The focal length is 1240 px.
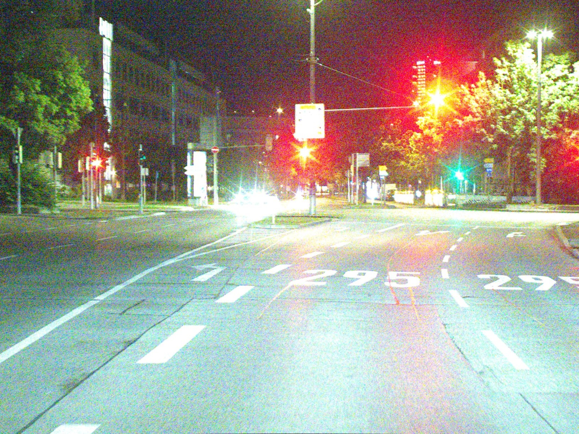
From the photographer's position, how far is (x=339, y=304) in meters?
16.9

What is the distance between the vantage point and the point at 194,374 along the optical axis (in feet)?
34.2

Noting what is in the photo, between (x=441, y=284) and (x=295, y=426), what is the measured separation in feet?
42.7

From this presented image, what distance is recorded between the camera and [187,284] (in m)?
19.5

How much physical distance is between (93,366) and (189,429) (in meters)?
3.09

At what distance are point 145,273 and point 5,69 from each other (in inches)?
1743

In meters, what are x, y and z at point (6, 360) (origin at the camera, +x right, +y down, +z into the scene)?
(-2.50, 1.26, 10.94)

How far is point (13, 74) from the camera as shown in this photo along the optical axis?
6535 centimetres

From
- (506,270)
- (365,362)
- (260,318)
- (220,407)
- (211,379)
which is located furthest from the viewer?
(506,270)

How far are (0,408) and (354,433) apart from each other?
2.48 m

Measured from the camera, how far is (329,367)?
10.8m

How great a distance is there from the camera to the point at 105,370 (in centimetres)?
1052

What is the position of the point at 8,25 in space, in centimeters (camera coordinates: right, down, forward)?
(-1437, -973, 6345)

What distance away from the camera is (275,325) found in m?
14.2

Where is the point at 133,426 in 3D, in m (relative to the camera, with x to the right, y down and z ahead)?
(-1.01, 1.35, 8.07)

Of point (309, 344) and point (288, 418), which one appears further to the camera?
point (309, 344)

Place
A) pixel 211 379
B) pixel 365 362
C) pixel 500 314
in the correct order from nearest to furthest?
pixel 211 379 < pixel 365 362 < pixel 500 314

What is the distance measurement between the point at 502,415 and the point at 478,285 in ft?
40.7

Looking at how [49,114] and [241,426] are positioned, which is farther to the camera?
[49,114]

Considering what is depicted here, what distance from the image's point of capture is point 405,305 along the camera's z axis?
17.3 meters

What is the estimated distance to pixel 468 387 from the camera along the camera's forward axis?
32.7ft

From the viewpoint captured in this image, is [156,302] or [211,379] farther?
[156,302]

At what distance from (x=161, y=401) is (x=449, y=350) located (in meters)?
4.14
